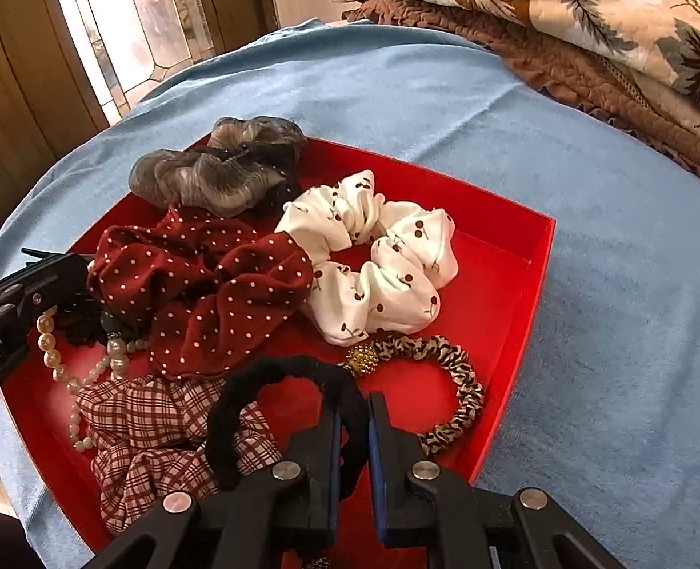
What depth would a depth sensor at the camera report for point 363,528?
about 4.3 inches
Of the two, point 307,51 and point 147,267, which is closest to the camera?
point 147,267
Find the real distance, not the image one, between point 630,212 and point 147,267.
about 12.7 inches
Of the two, point 212,95 and point 127,287, which is closest to the camera?
point 127,287
Checking: how far is point 371,430 from my camera right now?
about 3.9 inches
How far back from the lens is point 630,212?
about 8.4 inches
